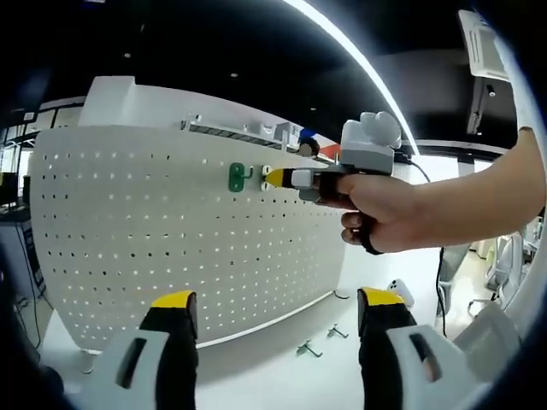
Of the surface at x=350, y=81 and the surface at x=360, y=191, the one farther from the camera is the surface at x=350, y=81.
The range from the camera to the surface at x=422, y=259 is 77.4 centimeters.
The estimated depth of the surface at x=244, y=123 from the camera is 277.9 centimeters.
